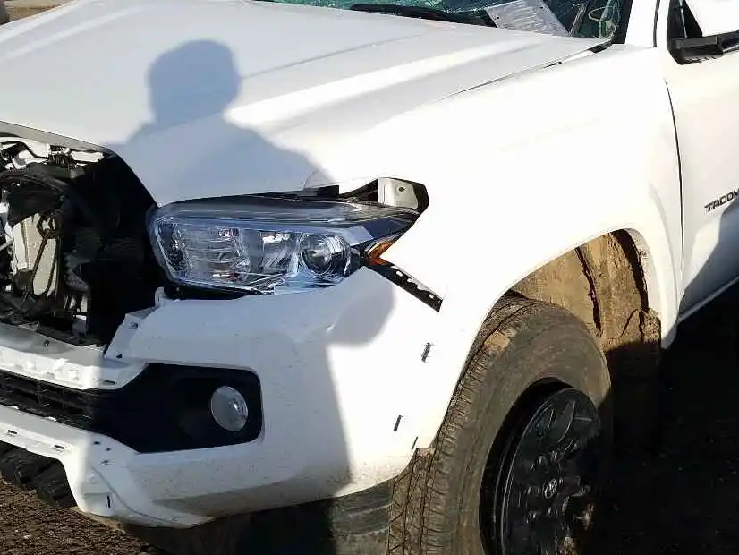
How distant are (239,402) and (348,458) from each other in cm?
26

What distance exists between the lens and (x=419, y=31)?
10.4 feet

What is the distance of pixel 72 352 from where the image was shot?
8.56 feet

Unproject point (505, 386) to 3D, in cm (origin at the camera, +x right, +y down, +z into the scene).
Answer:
(32, 25, 259)

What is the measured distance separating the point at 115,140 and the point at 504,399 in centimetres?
107

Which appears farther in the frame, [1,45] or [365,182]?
[1,45]

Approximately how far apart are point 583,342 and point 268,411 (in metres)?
0.98

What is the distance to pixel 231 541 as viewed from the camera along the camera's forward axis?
8.10 feet

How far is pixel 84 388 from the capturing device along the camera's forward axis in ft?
8.22

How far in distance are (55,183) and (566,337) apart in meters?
1.38

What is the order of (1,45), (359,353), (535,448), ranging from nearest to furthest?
(359,353)
(535,448)
(1,45)

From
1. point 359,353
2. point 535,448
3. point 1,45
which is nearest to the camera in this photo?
point 359,353

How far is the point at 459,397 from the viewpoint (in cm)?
252

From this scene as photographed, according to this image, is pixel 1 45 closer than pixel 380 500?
No

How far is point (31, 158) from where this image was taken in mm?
3345

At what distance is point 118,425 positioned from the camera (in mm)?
2470

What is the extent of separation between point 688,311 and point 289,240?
1822 mm

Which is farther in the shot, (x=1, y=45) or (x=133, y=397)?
(x=1, y=45)

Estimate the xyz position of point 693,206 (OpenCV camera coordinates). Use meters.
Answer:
(1.02, -0.22, 3.43)

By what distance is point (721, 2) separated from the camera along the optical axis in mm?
3265

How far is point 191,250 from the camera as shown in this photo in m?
2.43

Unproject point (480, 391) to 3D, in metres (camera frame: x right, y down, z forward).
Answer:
(0.25, 0.26, 2.53)

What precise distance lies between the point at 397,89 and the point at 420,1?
104cm
